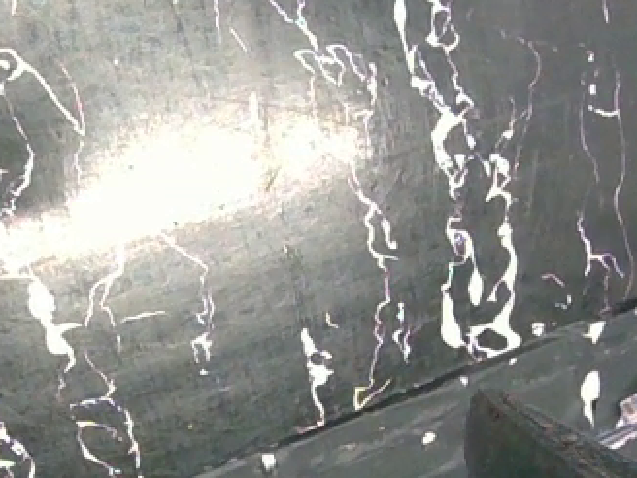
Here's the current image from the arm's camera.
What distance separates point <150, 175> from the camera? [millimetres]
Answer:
About 297 mm.
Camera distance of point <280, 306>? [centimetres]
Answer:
About 33.1 cm.
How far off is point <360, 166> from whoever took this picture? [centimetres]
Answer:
About 33.3 cm.
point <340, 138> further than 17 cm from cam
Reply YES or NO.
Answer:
YES.
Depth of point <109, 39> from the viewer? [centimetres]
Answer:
About 28.1 cm.
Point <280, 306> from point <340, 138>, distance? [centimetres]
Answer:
About 6.8 cm.
